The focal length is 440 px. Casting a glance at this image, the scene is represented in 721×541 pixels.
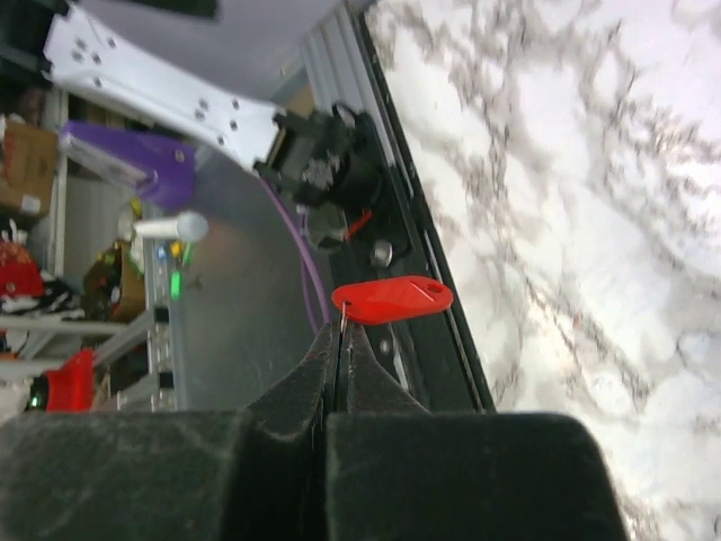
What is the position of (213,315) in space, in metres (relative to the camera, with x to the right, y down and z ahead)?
(-0.234, 0.065, 0.688)

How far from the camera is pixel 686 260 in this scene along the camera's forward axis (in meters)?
0.32

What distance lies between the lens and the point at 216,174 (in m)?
0.75

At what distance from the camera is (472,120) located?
45.1cm

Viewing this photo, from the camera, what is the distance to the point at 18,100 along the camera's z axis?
219.2 cm

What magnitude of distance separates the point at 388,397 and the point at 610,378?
1.041 ft

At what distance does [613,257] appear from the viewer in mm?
348

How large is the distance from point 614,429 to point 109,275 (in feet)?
7.28

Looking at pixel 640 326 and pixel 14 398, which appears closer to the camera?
pixel 640 326

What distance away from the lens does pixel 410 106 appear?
1.665 ft

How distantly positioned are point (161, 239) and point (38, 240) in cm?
146.6

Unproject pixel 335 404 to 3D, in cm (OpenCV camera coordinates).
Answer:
(-0.5, 2.5, 8.3)

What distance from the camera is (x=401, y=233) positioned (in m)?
0.48

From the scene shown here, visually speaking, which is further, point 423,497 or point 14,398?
point 14,398

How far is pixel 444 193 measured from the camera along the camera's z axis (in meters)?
0.46

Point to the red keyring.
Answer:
(393, 300)

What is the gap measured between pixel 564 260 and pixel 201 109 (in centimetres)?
34.2

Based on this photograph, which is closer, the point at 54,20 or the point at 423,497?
the point at 423,497
